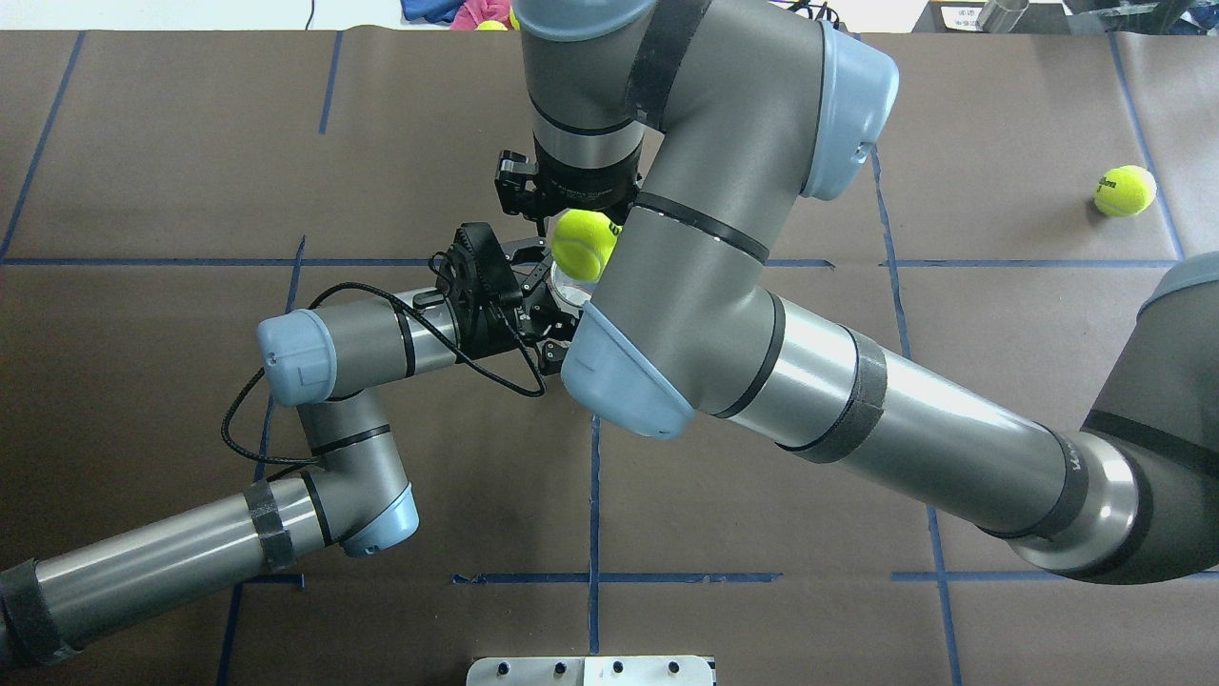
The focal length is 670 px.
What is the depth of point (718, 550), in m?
0.768
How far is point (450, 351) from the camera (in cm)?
58.9
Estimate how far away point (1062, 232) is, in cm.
92.2
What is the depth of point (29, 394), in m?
0.821
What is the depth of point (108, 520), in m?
0.768
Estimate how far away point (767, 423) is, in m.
0.355
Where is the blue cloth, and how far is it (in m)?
(443, 11), 1.172 m
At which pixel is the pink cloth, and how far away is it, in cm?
(474, 12), 115.9 cm
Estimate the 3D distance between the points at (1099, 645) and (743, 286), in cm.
72.2
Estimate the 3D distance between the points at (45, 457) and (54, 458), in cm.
1.2
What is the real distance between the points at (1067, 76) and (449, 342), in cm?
102.8
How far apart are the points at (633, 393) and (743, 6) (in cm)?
18.9
